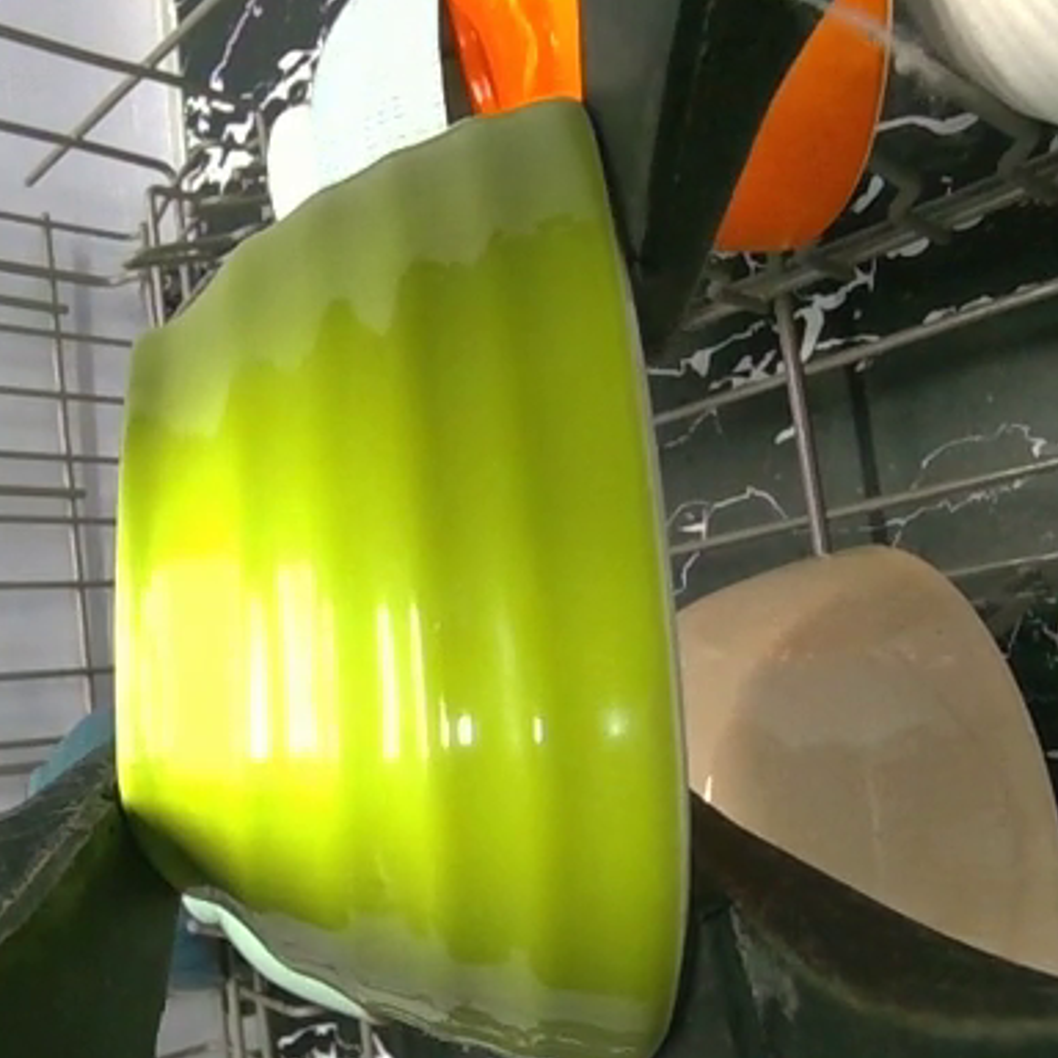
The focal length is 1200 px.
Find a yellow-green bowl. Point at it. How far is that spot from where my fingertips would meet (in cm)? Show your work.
Where the fingertips would meet: pixel (386, 745), depth ≈ 14.9 cm
Yellow-green bowl: pixel (406, 770), depth ≈ 9.3 cm
Forward = object depth - fingertip depth = 9.3 - 14.9 = -5.6 cm
Right of the fingertips ≈ 0.2 cm
Down from the fingertips ≈ -0.5 cm
Straight-line distance = √(forward² + right² + down²) = √((-5.6)² + 0.2² + (-0.5)²) = 5.6 cm
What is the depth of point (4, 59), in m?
0.558
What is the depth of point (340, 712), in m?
0.096
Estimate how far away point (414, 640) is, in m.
0.093
